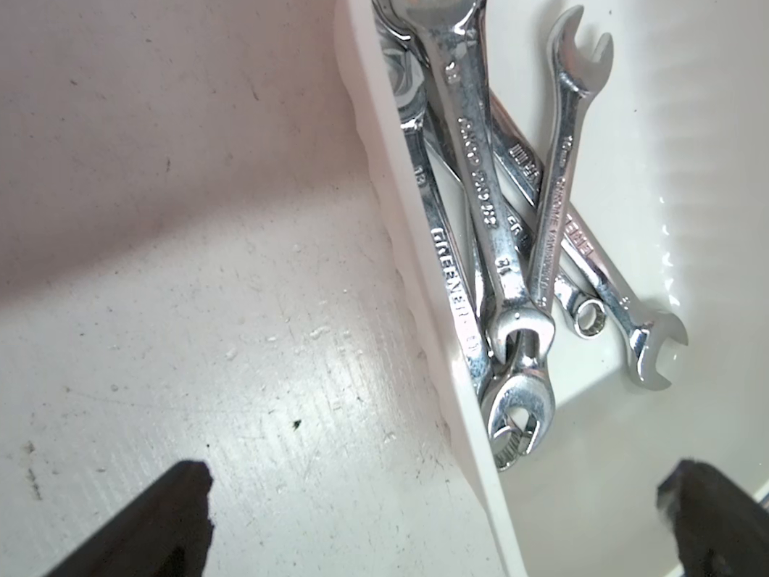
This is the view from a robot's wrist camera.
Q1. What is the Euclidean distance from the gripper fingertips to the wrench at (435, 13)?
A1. Roughly 139 mm.

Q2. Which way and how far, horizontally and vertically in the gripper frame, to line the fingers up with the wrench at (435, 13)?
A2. 1 mm left, 71 mm up.

